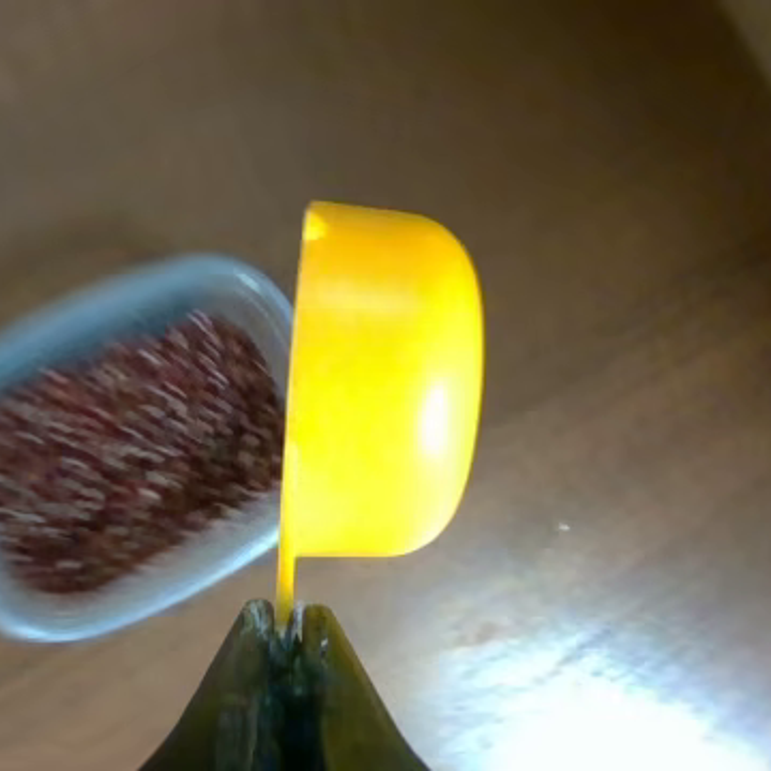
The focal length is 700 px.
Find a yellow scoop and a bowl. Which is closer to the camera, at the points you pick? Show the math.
Yellow scoop: pixel (384, 371), depth ≈ 9.6 cm
Bowl: pixel (146, 298), depth ≈ 28.4 cm
Depths: 9.6 < 28.4
Answer: yellow scoop
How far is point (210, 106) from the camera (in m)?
0.379
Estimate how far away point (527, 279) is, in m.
0.396
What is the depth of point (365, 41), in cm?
40.4
